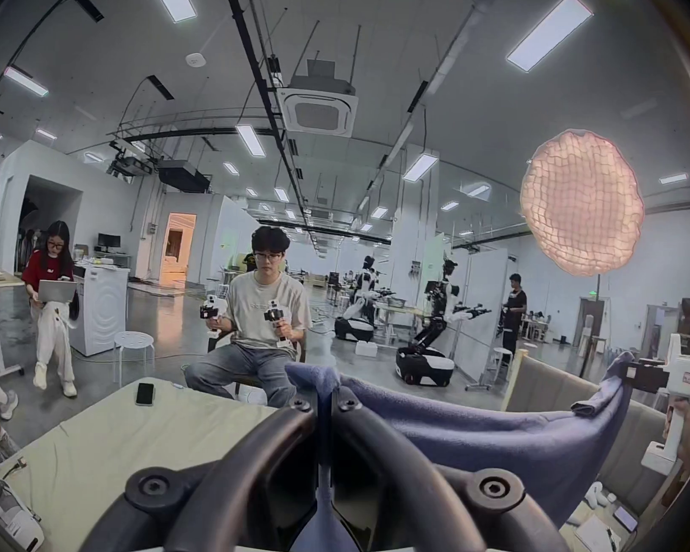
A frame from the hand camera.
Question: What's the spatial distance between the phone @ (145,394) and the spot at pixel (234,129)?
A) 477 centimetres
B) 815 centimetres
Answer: A) 477 centimetres

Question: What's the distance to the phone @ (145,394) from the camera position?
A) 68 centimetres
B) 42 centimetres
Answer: A) 68 centimetres

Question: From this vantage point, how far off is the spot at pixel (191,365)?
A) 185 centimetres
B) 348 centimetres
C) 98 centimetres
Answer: C) 98 centimetres

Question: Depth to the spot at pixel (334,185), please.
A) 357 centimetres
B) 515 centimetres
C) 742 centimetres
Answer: C) 742 centimetres

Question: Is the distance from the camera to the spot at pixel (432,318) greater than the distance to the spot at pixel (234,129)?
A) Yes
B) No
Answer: B) No

